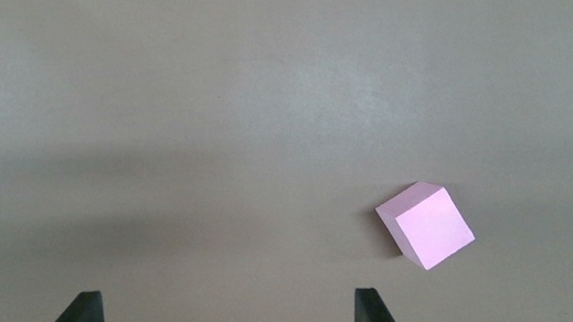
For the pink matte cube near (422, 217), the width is 7.1 cm.
